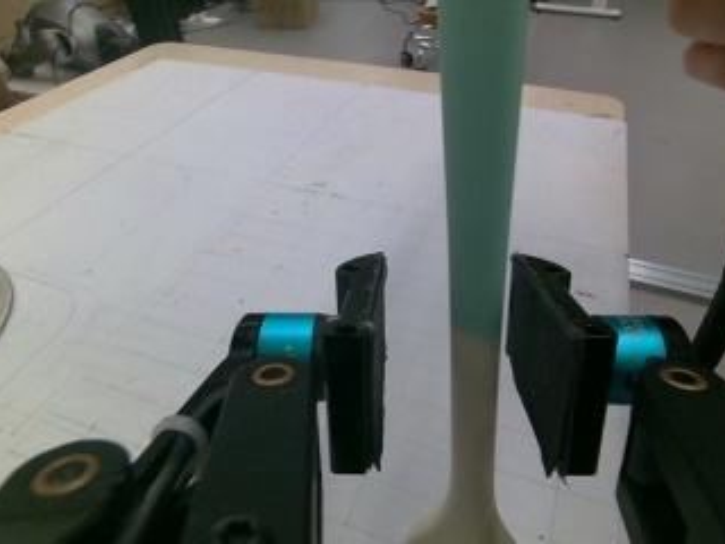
[INFO] real distance point (182, 427) to point (300, 166): 0.325 m.
[INFO] camera range to point (535, 57): 2.368 m.
[INFO] distance point (535, 57) to point (252, 137): 2.369 m.
[INFO] lens-to-point (182, 427) distance: 0.070 m.
[INFO] point (155, 55) depth from viewpoint: 0.620 m.
[INFO] point (318, 277) depth (from camera): 0.283 m.
[INFO] additional distance point (544, 60) beyond point (300, 166): 1.969 m.
[INFO] distance between point (544, 60) and point (318, 277): 2.491 m.
